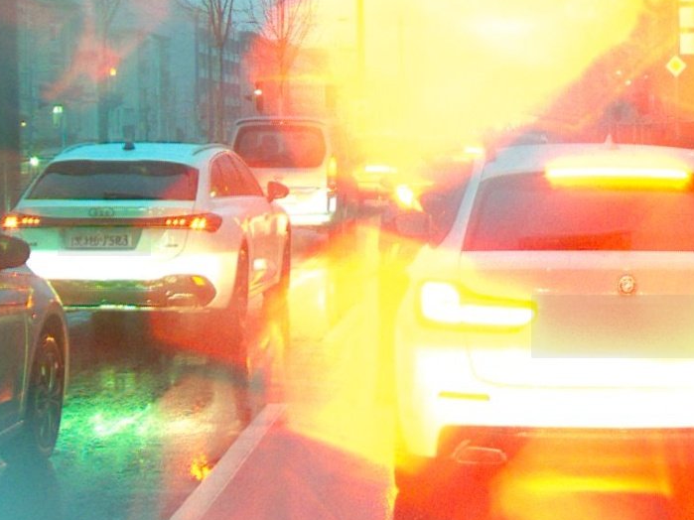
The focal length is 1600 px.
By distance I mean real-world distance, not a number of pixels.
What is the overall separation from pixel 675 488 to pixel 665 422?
9.5 inches

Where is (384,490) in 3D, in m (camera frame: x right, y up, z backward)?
(0.15, -0.82, -6.11)

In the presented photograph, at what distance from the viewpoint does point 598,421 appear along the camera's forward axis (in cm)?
602

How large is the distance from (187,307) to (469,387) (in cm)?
624

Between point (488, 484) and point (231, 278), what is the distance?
6423 mm

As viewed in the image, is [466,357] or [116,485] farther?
[116,485]

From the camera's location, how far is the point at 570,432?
605cm

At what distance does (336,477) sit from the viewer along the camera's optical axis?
604 centimetres

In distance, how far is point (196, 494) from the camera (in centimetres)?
1216

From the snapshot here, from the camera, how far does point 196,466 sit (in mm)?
12156

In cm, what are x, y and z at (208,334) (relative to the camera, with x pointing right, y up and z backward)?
(-100, -52, -1208)

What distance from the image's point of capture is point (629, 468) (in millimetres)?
6049

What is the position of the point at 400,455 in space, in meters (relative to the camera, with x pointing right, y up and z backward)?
(0.20, -0.69, -6.07)

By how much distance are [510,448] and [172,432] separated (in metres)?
6.42

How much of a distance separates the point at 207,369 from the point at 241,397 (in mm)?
344

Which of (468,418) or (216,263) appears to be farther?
(216,263)

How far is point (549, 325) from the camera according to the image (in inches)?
240

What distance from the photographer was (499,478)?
20.0 ft

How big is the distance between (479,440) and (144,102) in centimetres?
658

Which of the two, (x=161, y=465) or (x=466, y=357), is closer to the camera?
(x=466, y=357)

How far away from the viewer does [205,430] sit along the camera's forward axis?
12214mm
